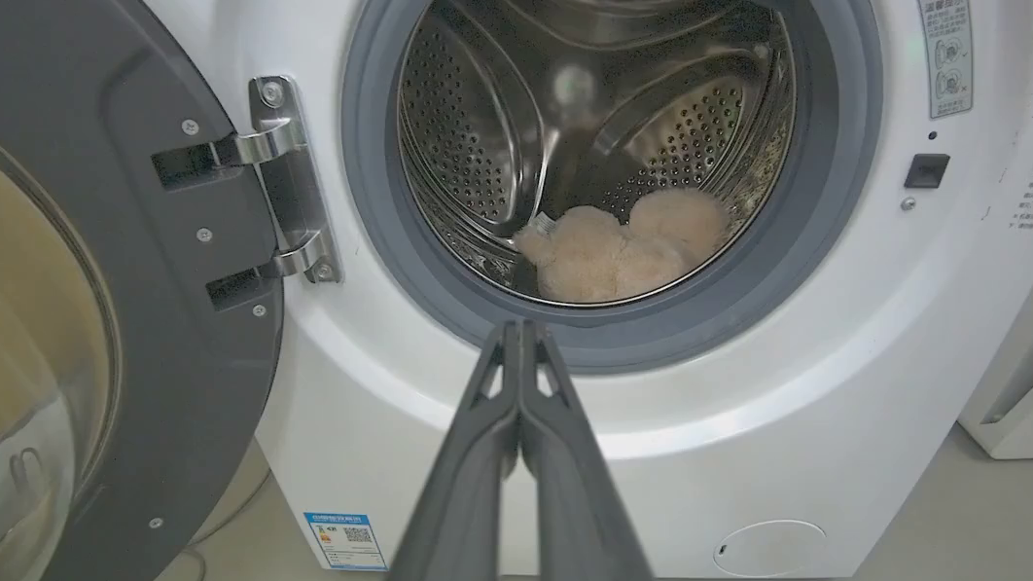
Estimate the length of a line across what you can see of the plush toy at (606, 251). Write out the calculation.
True size: about 21.8 cm
Edge pixels: (534, 265), (722, 229)
Size in pixels = sqrt((722 - 534)^2 + (265 - 229)^2) = 191 px
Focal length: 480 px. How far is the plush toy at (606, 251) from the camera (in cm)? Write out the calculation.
Depth = focal length * true size / size in pixels = 480 * 21.8 / 191 = 54.8 cm
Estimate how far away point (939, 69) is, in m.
0.269
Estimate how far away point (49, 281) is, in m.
0.217
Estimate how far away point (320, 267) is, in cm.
35.3
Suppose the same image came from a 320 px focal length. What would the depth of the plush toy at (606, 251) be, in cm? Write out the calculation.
Depth = focal length * true size / size in pixels = 320 * 21.8 / 191 = 36.5 cm
